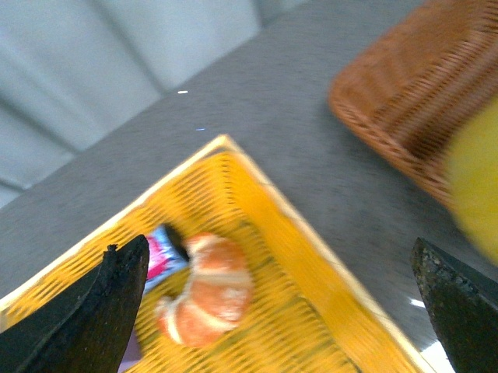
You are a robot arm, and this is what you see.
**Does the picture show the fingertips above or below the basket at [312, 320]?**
above

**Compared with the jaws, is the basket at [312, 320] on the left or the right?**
right

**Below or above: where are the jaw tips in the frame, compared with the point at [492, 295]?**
above

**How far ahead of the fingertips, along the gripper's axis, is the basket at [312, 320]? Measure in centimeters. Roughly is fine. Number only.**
10

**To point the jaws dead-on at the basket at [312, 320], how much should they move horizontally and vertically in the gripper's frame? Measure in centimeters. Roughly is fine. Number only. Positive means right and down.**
[5, 16]

